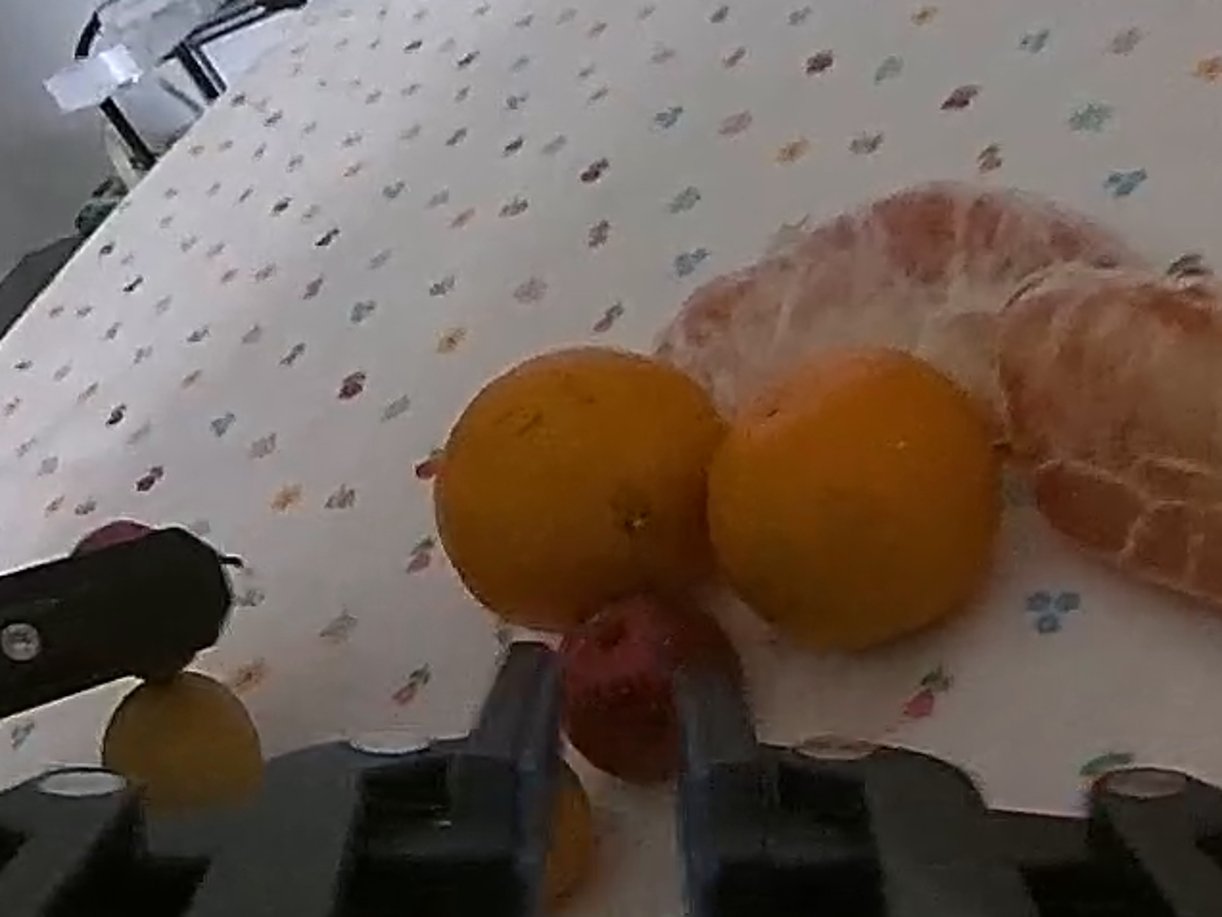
**Question:** If image x increased to the left instead, would the x of the small red fruit located at (x=620, y=712) minus the x of the small orange fruit located at (x=854, y=488) be positive or negative?
**Answer:** positive

**Question:** If a banner gradually covered the image from the top down, which of the yellowish fruit located at (x=183, y=737) or the small orange fruit located at (x=854, y=488) would be hidden first?
**Answer:** the small orange fruit

**Question:** Within the frame, could more equal-width items be lined up side by side to the right of the yellowish fruit located at (x=183, y=737) than to its left?
**Answer:** yes

**Question:** To guard the small red fruit located at (x=620, y=712) against a sideways collision with the small orange fruit located at (x=854, y=488), on which side of the small red fruit located at (x=620, y=712) should a bumper go, left or right?
**Answer:** right

**Question:** A scan reads the image's pixels row by row starting from the top. Which does it reach first, the small orange fruit located at (x=854, y=488) or the yellowish fruit located at (x=183, y=737)?
**Answer:** the small orange fruit

